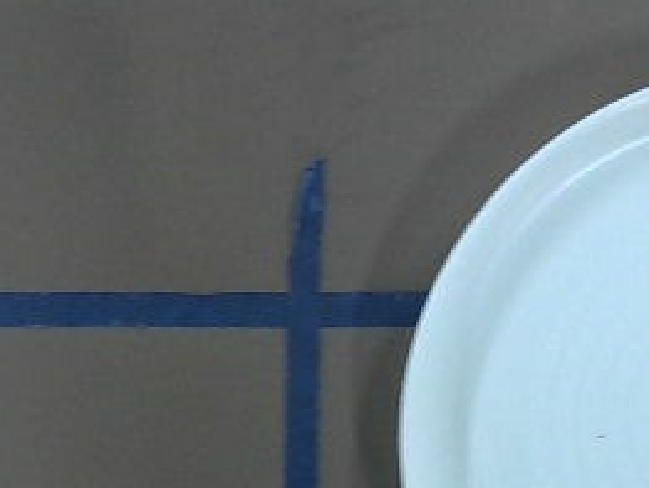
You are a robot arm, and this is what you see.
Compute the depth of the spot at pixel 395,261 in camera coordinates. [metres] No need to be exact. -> 0.32
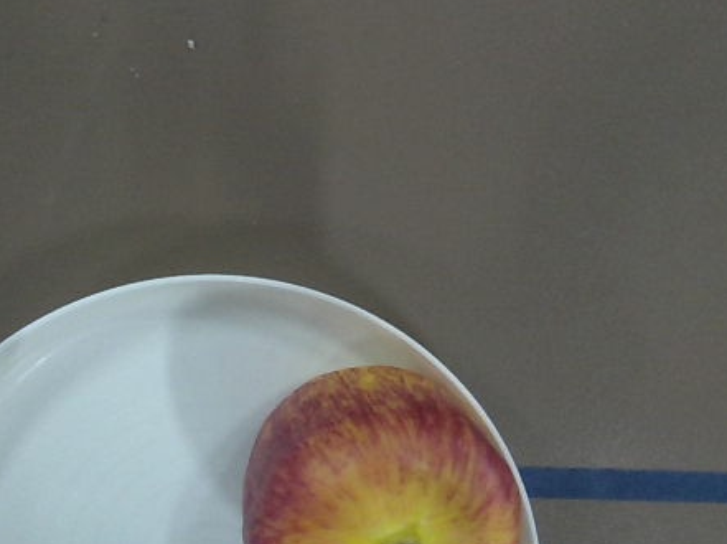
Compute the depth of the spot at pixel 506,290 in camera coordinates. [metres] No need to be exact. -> 0.23
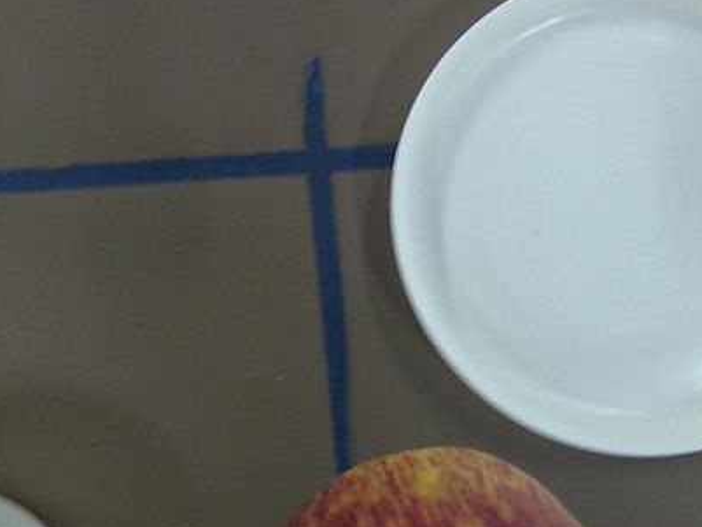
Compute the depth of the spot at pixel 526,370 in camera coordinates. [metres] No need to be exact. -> 0.32
